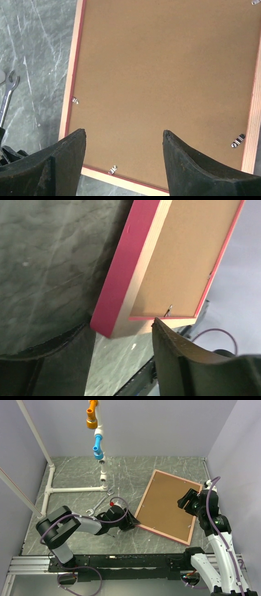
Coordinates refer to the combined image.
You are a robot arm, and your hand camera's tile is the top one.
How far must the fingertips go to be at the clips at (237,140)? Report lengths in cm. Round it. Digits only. 22
